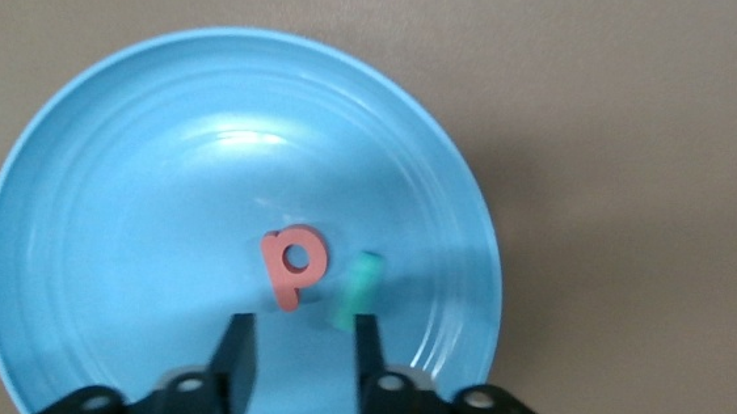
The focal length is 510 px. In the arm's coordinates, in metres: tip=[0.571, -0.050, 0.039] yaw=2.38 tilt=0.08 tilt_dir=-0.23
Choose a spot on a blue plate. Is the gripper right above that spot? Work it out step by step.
Blue plate: at (197, 142)
Going straight down, the gripper lands at: (316, 289)
Gap right in the picture ≈ -0.047 m
Gap up in the picture ≈ 0.062 m
Picture right, in the arm's axes = (cos(yaw), sin(yaw)) = (cos(2.38), sin(2.38)) = (-0.724, 0.690)
Picture up, in the arm's axes = (-sin(yaw), cos(yaw)) = (-0.690, -0.724)
Move = gap right × picture right + gap up × picture up = -0.047 × (-0.724, 0.690) + 0.062 × (-0.690, -0.724) = (-0.009, -0.077) m
Target = tip + move = (0.571, -0.050) + (-0.009, -0.077) = (0.562, -0.127) m
Distance to move = √((-0.009)² + (-0.077)²) = 0.078 m
Lined up (within 0.02 m)? 0.078 ≥ 0.02, so no
